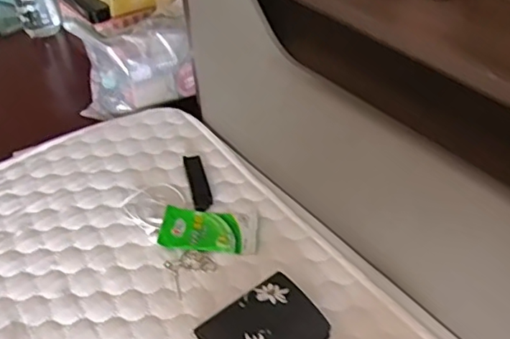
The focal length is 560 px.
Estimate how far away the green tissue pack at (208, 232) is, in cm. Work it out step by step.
Edges: (159, 226), (258, 234)
Actual size ≈ 12.5 cm
Size in pixels = √((258 − 159)² + (234 − 226)²) = 99 px
Depth = focal length × actual size ÷ size in pixels = 560 × 12.5 ÷ 99 = 70.7 cm
